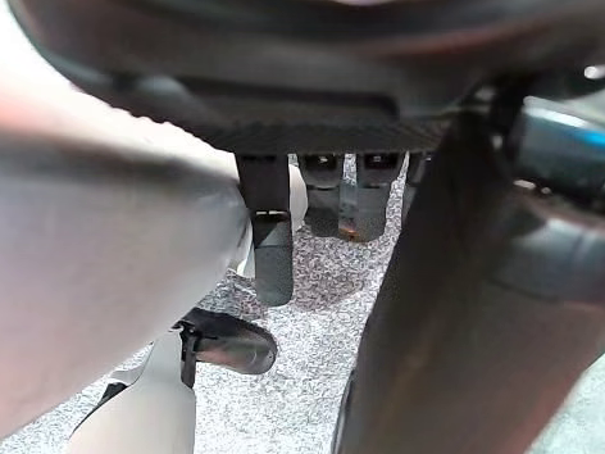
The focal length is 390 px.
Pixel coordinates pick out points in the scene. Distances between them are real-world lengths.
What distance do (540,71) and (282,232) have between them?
10.2 cm

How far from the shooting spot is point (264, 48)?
0.054 m

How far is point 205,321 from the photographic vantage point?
532mm

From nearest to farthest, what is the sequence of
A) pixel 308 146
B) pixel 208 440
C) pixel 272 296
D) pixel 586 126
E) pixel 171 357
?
pixel 586 126 → pixel 308 146 → pixel 272 296 → pixel 171 357 → pixel 208 440

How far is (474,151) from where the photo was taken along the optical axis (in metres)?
0.056

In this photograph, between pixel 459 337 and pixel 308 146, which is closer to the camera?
pixel 459 337

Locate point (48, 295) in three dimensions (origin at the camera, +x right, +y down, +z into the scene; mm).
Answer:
(-40, 11, 65)

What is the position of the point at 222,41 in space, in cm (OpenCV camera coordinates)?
(-1.0, -2.4, 5.4)

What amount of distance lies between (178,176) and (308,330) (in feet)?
1.644

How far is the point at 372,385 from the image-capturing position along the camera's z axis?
7.7cm

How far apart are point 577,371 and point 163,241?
0.082m

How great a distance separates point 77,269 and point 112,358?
0.034 m

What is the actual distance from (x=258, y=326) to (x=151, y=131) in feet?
1.650

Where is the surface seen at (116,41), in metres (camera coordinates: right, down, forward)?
(-0.024, -0.024, 0.056)

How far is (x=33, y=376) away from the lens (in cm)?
6.9

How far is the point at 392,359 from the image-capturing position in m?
0.070

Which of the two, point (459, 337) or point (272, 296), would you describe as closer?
point (459, 337)

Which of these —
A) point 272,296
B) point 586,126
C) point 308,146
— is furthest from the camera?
point 272,296

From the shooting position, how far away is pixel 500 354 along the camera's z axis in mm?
57

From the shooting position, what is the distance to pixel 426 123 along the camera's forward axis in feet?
0.209

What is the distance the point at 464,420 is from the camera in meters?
0.066

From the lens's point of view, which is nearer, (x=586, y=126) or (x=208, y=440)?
(x=586, y=126)

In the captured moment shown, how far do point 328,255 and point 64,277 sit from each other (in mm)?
487
